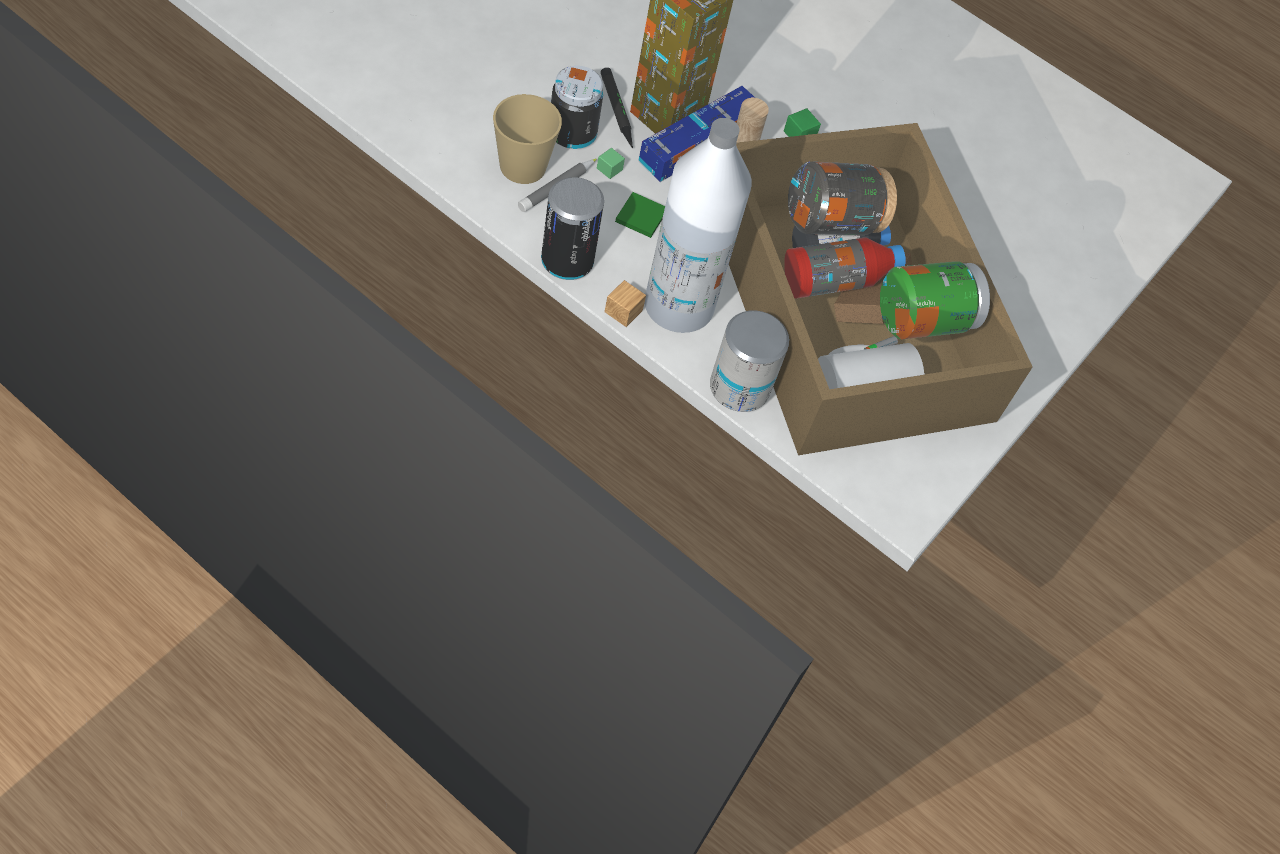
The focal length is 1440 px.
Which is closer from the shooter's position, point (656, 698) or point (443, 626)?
point (656, 698)

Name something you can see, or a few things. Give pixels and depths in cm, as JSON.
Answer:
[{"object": "jar", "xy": [934, 299], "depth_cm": 165.3}]

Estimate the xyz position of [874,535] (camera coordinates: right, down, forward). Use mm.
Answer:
(270, 125, 1658)

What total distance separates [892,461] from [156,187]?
0.870 m

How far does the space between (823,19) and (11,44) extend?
1.130m

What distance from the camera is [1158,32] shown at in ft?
10.741

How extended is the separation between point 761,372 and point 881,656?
88.2 centimetres

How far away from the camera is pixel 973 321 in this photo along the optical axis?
1683mm

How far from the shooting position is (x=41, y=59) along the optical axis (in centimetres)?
140.0

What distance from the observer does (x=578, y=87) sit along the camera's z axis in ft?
5.989

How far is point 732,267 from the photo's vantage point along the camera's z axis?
71.49 inches

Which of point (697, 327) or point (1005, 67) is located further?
point (1005, 67)

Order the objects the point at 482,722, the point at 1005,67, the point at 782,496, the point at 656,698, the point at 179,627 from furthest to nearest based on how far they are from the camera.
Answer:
the point at 782,496 → the point at 179,627 → the point at 1005,67 → the point at 482,722 → the point at 656,698

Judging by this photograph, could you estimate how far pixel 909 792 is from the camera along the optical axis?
2.243 meters

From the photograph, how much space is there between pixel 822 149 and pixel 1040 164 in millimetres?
373

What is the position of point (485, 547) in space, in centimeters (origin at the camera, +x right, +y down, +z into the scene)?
(-15.4, 12.0, 143.6)

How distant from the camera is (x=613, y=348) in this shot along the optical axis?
8.568 ft

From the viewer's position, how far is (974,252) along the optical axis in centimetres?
173.4
